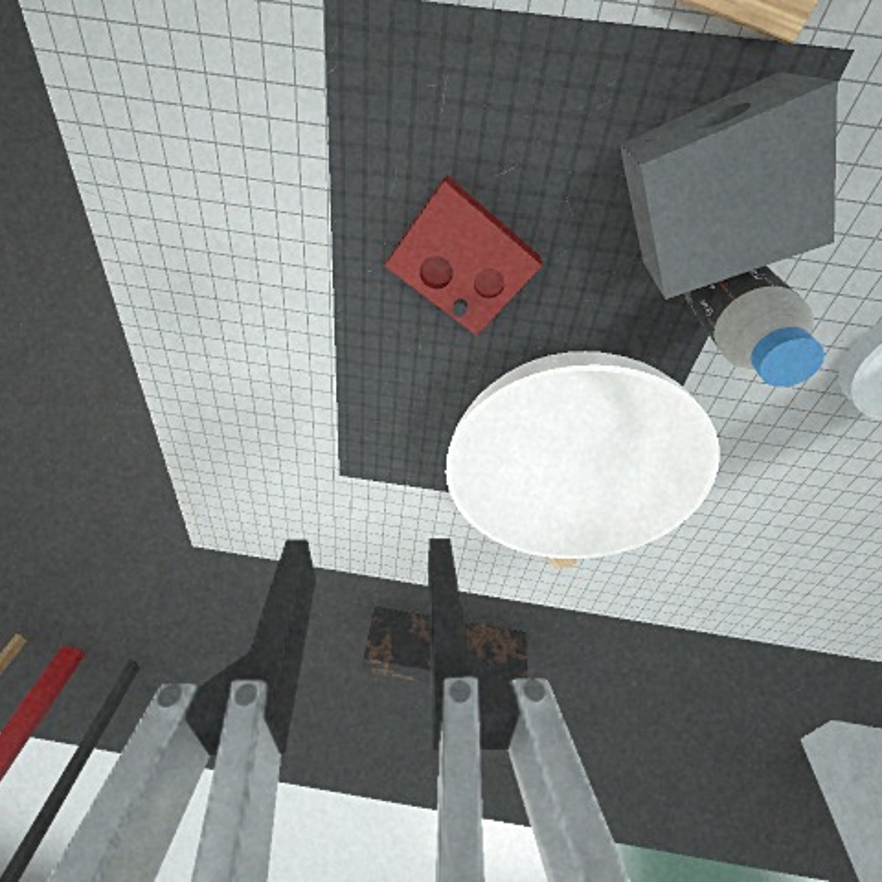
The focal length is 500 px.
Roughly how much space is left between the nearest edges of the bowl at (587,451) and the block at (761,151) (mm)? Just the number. 41
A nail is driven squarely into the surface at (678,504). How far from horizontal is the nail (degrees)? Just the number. 12
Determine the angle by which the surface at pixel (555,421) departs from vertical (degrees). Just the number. 90
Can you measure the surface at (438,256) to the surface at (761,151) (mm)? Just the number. 192
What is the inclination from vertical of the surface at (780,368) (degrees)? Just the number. 90
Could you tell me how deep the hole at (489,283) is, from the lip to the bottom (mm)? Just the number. 6
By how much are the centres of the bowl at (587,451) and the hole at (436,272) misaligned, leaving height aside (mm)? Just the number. 168
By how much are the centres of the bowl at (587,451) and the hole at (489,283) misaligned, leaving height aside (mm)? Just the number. 140
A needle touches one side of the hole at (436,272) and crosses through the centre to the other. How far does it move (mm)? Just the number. 24
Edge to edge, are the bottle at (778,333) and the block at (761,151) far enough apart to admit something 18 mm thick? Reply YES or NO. NO
